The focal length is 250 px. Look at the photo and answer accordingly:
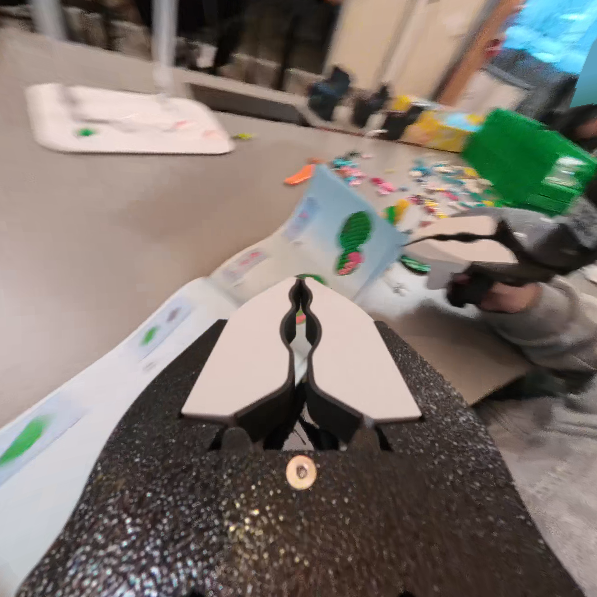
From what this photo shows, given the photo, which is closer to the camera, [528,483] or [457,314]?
[528,483]

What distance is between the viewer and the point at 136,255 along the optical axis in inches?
9.46

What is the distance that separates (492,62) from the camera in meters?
3.779

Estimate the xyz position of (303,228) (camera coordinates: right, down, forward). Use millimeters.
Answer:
(5, -83, 295)

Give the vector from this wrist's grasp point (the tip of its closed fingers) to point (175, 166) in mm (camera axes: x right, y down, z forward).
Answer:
(-165, -168, 192)

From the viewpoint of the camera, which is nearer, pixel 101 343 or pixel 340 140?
pixel 101 343

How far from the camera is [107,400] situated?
168mm

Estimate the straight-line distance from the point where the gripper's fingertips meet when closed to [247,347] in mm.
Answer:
68

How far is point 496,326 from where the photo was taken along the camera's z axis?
0.305m

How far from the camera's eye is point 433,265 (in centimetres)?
23.1

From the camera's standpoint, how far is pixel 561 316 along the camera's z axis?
26.6 cm

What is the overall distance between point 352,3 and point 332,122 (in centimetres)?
405.0

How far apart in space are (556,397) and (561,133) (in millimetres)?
2060

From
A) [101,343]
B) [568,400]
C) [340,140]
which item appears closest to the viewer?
[101,343]

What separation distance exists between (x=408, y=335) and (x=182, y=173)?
1.153ft

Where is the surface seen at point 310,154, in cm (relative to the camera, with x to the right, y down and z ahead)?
(2.3, -27.6, 47.9)

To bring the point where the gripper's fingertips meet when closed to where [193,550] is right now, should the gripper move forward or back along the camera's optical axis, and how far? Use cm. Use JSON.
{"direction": "back", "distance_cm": 10.4}

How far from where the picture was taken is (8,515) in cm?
12.9

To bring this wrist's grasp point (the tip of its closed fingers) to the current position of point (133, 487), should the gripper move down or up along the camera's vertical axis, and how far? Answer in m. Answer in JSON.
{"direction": "down", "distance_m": 0.047}

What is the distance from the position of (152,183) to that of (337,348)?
33.1cm

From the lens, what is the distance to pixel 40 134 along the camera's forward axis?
0.954ft

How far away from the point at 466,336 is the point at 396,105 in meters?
0.789

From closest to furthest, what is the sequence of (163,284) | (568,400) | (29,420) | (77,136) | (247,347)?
(247,347), (29,420), (163,284), (568,400), (77,136)

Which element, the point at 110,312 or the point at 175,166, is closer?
the point at 110,312

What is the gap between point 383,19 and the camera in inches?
129.58

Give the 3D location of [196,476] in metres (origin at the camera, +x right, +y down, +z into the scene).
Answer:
(-0.020, 0.035, 0.049)

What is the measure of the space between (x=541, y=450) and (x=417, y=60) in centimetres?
549.1
